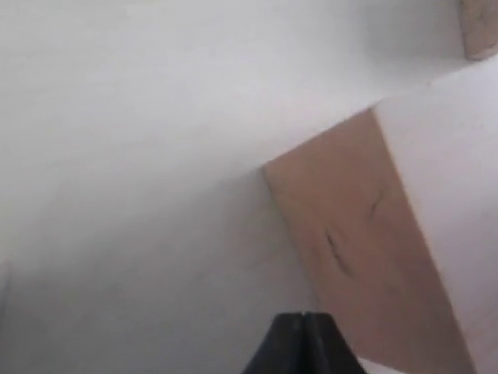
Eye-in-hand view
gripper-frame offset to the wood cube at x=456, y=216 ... 3cm to the right, 3cm up, 1cm forward
